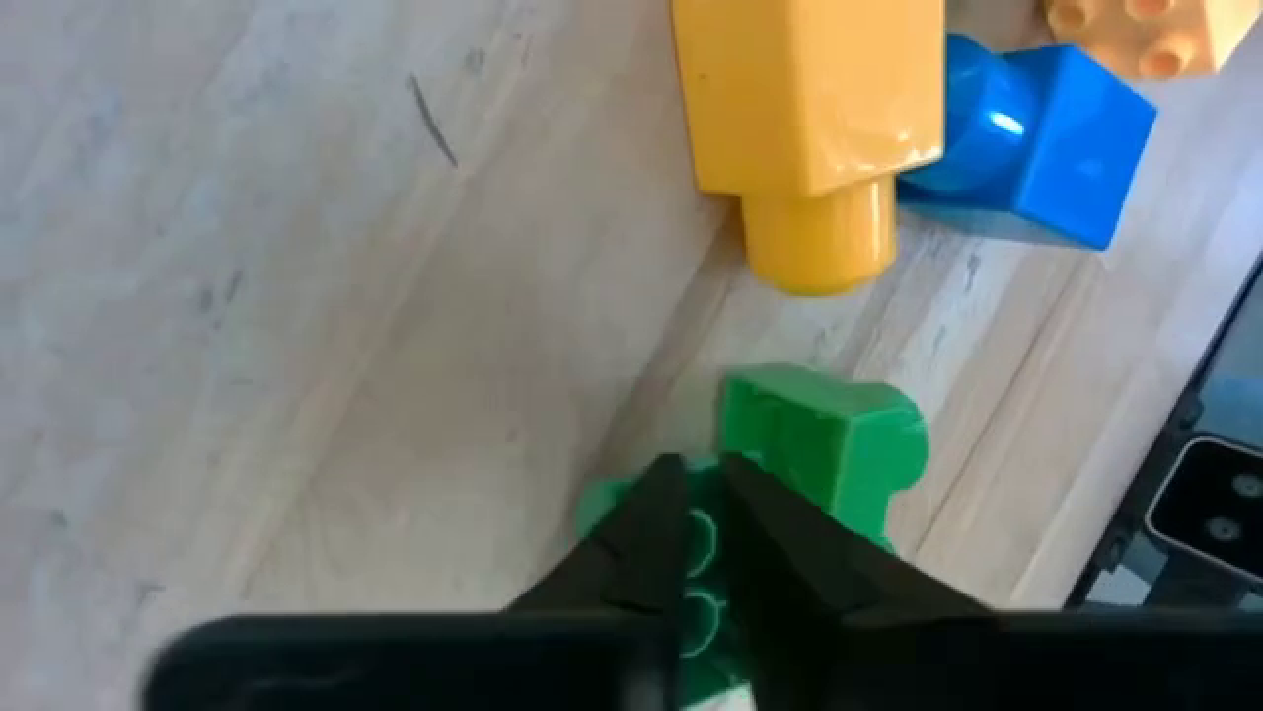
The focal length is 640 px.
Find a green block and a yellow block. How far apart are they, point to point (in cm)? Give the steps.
Green block: at (835, 435), depth: about 11.2 cm
Yellow block: at (810, 72), depth: about 8.9 cm
Difference across the image: about 5.4 cm
Depth difference = 11.2 - 8.9 = 2.3 cm
Distance = sqrt(difference across the image^2 + depth difference^2) = sqrt(5.4^2 + 2.3^2) = 5.9 cm
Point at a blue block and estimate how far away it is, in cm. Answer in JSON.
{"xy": [1050, 121], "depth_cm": 11.7}
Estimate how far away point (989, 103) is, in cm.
11.3
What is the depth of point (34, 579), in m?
0.087
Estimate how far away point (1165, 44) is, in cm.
13.9
